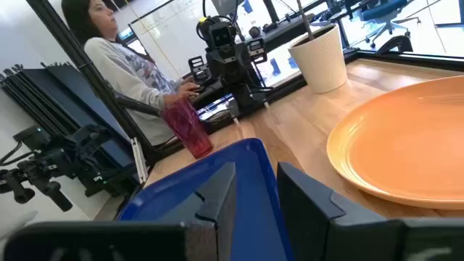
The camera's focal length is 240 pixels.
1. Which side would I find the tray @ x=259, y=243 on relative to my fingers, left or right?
right
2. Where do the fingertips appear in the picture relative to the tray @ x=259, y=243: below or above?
above
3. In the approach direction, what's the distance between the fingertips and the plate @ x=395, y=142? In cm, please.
21.5 cm
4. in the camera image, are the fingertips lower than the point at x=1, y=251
no
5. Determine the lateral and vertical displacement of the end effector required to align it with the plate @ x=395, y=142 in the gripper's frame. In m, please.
right by 0.223 m, then down by 0.078 m
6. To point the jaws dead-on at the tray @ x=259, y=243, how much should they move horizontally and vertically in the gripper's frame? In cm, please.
right by 2.3 cm, then down by 18.8 cm
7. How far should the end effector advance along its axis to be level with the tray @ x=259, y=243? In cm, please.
13.8 cm
